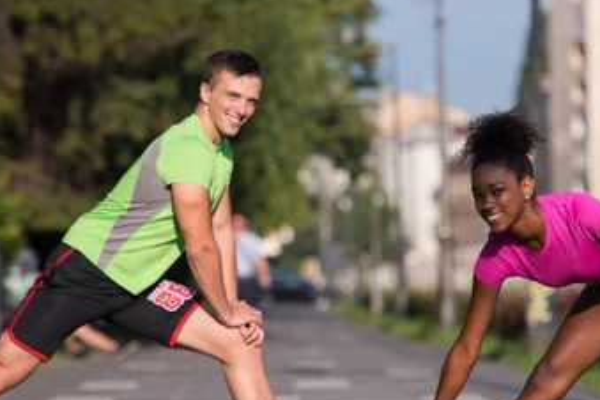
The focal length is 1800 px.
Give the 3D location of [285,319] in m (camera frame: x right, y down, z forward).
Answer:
(-0.42, 3.58, 54.01)

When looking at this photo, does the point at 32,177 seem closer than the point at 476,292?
No

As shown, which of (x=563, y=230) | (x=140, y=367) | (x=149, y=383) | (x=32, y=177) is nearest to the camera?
(x=563, y=230)

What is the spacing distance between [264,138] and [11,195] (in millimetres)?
5629

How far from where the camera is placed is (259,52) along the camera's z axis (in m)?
31.1

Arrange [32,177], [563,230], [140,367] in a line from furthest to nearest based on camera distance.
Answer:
[32,177] → [140,367] → [563,230]

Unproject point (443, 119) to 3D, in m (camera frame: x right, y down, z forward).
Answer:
(3.22, -1.81, 40.55)

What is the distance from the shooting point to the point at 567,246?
6.80 m

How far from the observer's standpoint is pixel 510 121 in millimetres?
6892

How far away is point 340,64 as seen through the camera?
46.8m

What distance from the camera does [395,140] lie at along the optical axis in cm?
5999

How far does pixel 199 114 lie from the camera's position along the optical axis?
25.0 feet

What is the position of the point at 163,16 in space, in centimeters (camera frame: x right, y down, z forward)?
(-214, -288, 2833)

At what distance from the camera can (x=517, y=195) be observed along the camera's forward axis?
22.1 ft

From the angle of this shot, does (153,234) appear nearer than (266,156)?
Yes

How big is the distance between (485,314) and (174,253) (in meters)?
1.47

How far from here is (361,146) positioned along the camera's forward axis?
4669 centimetres

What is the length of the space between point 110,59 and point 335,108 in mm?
15476

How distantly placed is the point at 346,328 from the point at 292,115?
15027 millimetres

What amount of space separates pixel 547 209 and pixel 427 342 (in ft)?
91.9

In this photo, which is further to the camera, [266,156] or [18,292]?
[266,156]

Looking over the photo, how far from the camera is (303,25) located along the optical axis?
34.4 metres

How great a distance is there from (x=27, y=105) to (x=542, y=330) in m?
10.4
